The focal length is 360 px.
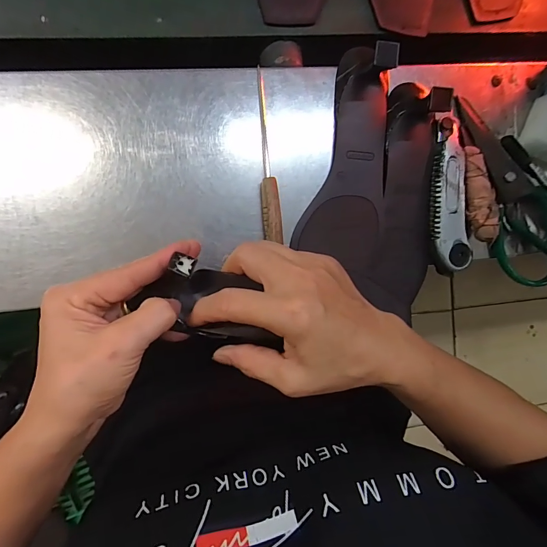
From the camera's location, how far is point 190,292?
273 millimetres

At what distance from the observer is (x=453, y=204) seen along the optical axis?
355 mm

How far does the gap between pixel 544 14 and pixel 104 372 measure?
556 millimetres

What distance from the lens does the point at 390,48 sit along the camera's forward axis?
300 mm

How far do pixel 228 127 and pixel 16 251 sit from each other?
21.3 cm

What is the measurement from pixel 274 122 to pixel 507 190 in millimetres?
247

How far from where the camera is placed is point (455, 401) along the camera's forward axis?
264 mm

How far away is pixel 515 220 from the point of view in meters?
0.39

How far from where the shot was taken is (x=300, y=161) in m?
0.35

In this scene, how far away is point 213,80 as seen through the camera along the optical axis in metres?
0.33

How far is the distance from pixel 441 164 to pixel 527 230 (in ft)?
0.43

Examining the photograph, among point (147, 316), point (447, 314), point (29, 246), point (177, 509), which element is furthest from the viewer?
point (447, 314)

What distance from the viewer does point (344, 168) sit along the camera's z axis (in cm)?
34.5

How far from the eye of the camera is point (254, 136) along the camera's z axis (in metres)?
0.33

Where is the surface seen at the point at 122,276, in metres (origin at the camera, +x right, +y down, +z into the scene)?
(-0.097, 0.002, 0.233)

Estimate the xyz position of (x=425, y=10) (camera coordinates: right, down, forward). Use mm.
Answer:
(154, -266, 368)

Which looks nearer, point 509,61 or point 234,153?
point 234,153

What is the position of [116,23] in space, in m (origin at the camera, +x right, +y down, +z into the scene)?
(-0.143, -0.229, 0.332)

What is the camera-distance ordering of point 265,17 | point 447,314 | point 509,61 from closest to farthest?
point 265,17
point 509,61
point 447,314

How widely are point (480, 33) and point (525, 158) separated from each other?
0.469ft

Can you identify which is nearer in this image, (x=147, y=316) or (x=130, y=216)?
(x=147, y=316)

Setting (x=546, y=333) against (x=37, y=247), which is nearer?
(x=37, y=247)

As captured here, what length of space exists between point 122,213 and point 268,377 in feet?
0.65
